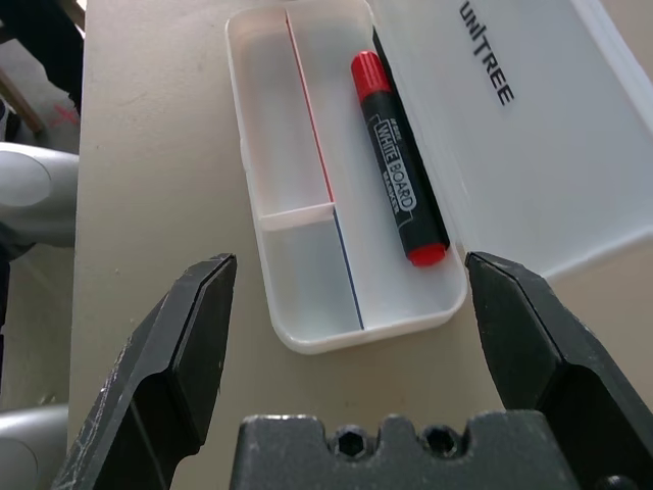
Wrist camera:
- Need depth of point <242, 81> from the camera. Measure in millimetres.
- Approx. 238 millimetres
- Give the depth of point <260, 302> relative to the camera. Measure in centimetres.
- Approx. 19.1 centimetres
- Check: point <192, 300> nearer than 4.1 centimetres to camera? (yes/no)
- No
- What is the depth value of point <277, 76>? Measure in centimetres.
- Approx. 23.8 centimetres
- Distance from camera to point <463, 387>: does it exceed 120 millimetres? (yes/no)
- Yes
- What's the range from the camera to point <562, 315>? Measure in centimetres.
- Approx. 8.6 centimetres
